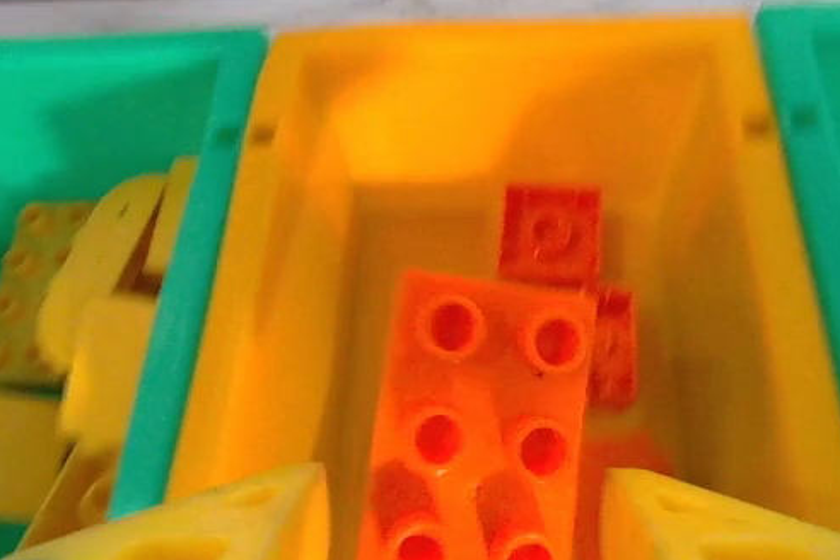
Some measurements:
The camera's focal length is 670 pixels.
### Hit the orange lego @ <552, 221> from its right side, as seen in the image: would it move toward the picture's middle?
yes

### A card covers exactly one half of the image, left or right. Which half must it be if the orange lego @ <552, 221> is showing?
left

